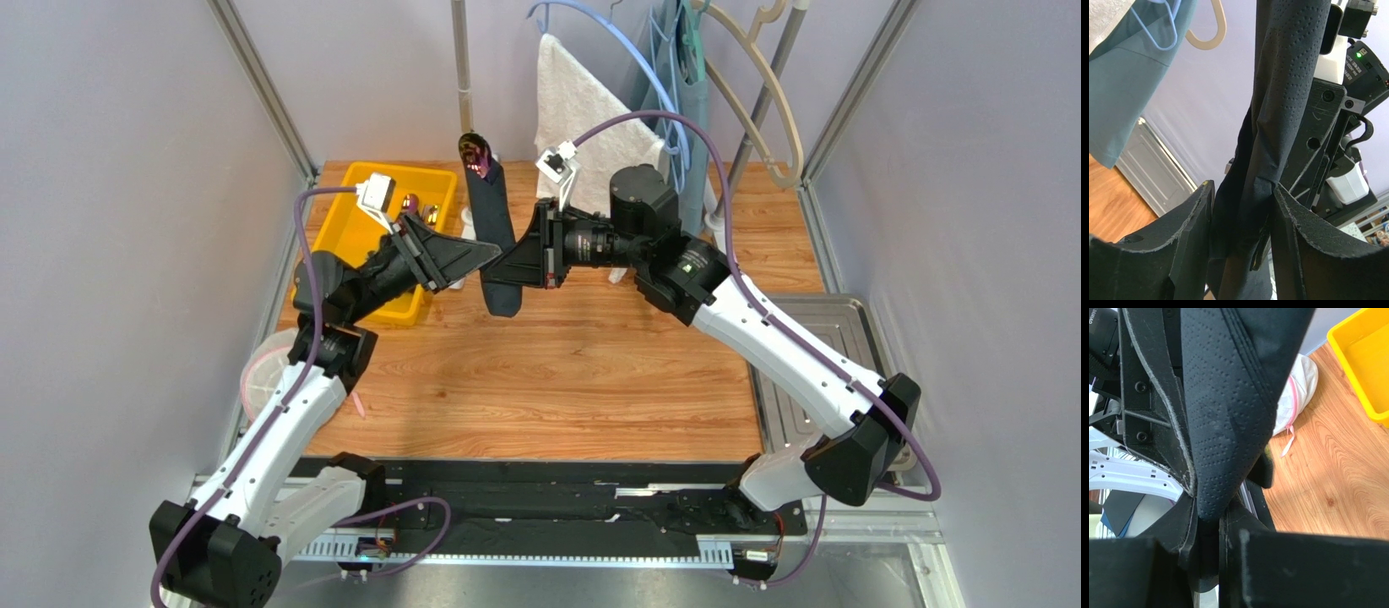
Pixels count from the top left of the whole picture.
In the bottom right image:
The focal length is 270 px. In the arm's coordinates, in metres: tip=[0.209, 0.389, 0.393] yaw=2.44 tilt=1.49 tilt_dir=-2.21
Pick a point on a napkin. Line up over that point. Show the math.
Napkin: at (1233, 402)
Where the gripper would land: (1368, 578)
Error right in the picture ≈ 0.057 m, after correcting for the viewing angle (in raw pixels, the point is left of the landing spot)
Error up in the picture ≈ -0.015 m, after correcting for the viewing angle (in raw pixels, the point is above the landing spot)
Picture right, in the arm's axes = (cos(yaw), sin(yaw)) = (cos(2.44), sin(2.44)) = (-0.764, 0.645)
Picture up, in the arm's axes = (-sin(yaw), cos(yaw)) = (-0.645, -0.764)
Move = error right * picture right + error up * picture up = 0.057 * (-0.764, 0.645) + (-0.015) * (-0.645, -0.764) = (-0.034, 0.048) m
Goal = tip + move = (0.209, 0.389) + (-0.034, 0.048) = (0.175, 0.437) m
Distance to move = sqrt((-0.034)^2 + 0.048^2) = 0.059 m
Lined up to begin with (within 0.02 m)? 0.059 >= 0.02, so no
